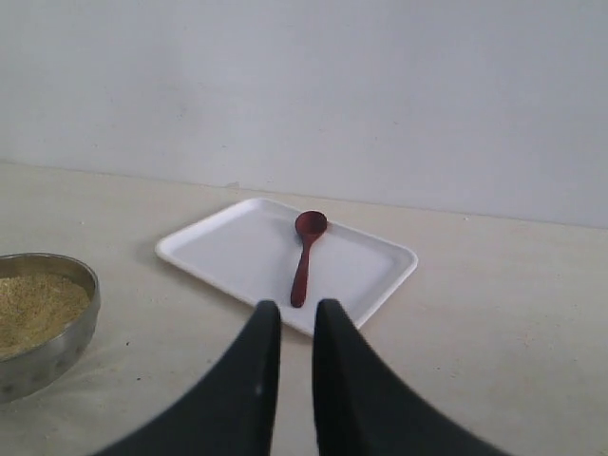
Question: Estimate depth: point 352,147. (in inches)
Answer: Relative to the camera, point 352,147 sits at a depth of 26.0 in.

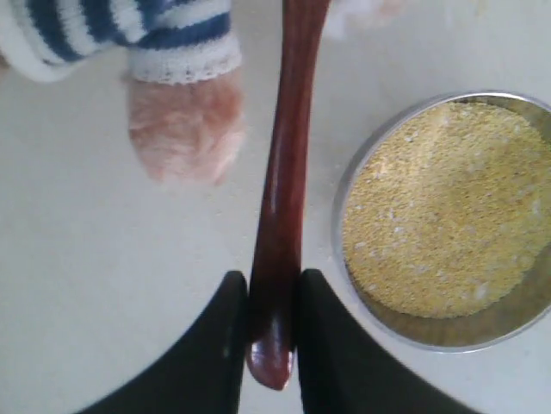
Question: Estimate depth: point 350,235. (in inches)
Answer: Relative to the camera, point 350,235 sits at a depth of 9.0 in.

